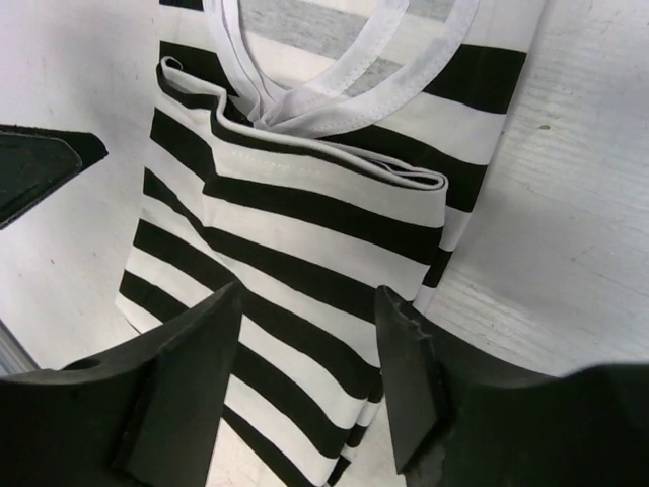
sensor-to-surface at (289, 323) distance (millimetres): 231
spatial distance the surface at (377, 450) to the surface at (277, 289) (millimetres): 110
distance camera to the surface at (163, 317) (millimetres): 294
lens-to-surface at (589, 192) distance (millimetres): 140
